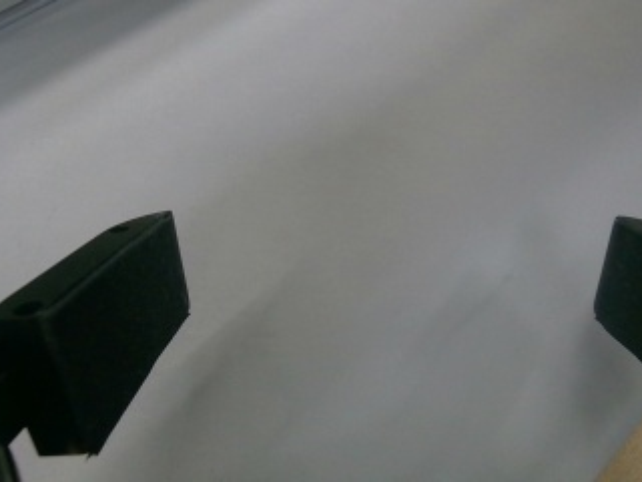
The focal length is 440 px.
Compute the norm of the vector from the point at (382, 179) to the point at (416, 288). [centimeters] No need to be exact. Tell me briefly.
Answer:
The point at (382, 179) and the point at (416, 288) sit about 4 cm from each other.
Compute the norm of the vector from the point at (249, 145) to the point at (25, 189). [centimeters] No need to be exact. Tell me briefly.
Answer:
The point at (249, 145) and the point at (25, 189) sit about 7 cm from each other.
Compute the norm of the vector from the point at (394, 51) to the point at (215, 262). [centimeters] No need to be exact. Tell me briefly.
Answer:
The point at (394, 51) and the point at (215, 262) sit about 10 cm from each other.
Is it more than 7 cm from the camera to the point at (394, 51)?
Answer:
Yes.
